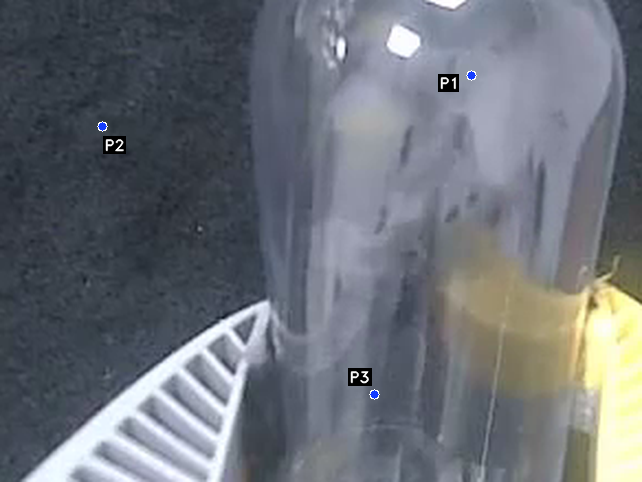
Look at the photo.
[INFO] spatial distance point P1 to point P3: 4 cm.
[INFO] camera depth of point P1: 10 cm.
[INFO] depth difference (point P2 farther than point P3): 11 cm.
